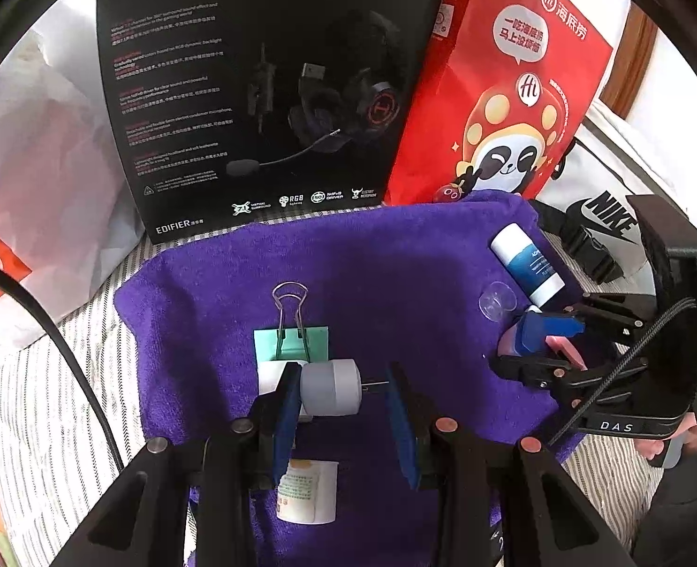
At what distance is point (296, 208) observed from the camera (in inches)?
9.03

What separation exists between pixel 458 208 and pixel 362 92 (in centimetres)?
12.3

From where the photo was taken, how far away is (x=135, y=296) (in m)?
0.13

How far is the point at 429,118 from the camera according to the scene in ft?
0.60

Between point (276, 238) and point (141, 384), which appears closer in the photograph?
point (141, 384)

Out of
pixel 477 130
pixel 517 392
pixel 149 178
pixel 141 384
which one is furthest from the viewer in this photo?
pixel 477 130

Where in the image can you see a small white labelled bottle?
[308,489]

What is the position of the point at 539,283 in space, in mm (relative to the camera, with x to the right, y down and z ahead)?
(162, -2, 205)

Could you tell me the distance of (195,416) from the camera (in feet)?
0.37

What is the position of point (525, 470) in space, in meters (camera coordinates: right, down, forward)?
(0.046, 0.047, 0.052)

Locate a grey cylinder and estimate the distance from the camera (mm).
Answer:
(330,386), 100 mm

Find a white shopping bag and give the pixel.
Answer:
[33,177]

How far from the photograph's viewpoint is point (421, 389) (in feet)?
0.54

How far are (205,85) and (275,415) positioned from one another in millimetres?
171

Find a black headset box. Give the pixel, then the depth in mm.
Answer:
(263, 93), 141 mm

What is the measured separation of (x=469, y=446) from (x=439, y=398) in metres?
0.10

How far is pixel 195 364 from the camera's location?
13.6 centimetres

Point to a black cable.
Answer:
[66,347]

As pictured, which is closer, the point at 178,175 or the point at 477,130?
the point at 178,175

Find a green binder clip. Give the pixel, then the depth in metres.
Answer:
(291, 337), 0.150 metres

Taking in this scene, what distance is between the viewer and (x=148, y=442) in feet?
0.19

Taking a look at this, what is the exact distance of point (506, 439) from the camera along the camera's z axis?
0.15m

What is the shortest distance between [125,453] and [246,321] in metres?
0.12
